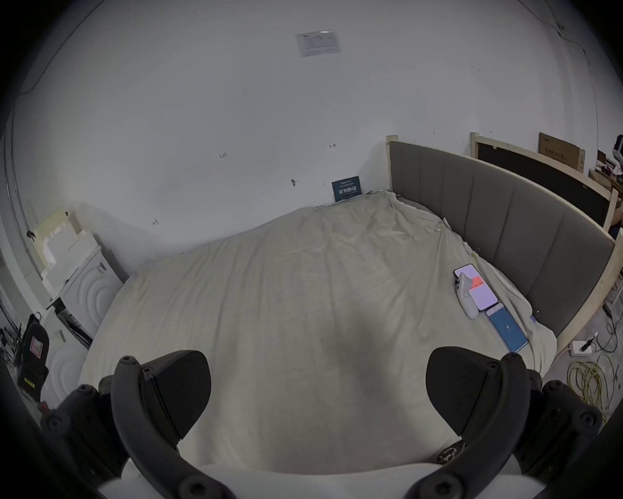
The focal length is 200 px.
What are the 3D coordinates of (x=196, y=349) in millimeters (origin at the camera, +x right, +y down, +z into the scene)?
(-373, 318, 519)

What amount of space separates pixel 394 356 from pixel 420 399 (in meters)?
0.124

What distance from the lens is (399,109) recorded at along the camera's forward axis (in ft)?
3.114

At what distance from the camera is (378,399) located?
1.071 feet

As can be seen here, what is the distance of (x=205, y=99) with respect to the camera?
0.782 m

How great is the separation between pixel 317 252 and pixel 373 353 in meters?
0.454

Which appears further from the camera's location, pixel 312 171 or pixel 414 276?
pixel 312 171

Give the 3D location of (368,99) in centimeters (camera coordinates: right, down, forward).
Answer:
(31.8, -87.5, 91.0)

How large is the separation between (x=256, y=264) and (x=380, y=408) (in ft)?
2.281

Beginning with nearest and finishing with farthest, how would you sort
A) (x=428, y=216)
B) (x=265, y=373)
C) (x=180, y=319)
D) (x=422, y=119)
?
(x=265, y=373)
(x=180, y=319)
(x=428, y=216)
(x=422, y=119)

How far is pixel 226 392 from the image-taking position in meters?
0.399

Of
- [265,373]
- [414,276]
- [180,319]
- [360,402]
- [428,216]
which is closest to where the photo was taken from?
[360,402]

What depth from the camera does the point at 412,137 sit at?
3.471 ft

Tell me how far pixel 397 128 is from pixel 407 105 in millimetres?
181

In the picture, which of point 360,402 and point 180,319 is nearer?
point 360,402

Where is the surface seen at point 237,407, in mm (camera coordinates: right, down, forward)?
(-187, 384, 365)

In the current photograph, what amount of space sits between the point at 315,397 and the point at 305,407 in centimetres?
3.3

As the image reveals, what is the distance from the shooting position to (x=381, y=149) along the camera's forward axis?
1.086m

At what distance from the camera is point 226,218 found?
1.182 meters

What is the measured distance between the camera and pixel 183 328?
23.66 inches

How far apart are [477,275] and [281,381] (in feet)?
2.094

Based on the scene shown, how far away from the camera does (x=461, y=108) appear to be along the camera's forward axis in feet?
3.051

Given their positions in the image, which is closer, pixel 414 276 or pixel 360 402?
pixel 360 402
